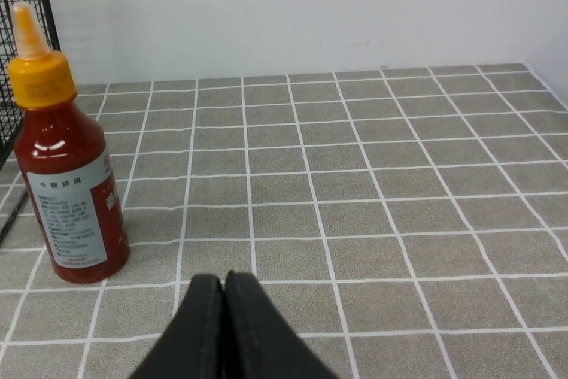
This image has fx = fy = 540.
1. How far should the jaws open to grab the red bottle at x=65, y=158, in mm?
51mm.
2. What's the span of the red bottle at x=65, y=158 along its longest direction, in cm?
17.6cm.
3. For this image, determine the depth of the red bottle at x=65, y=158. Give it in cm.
30.5cm.
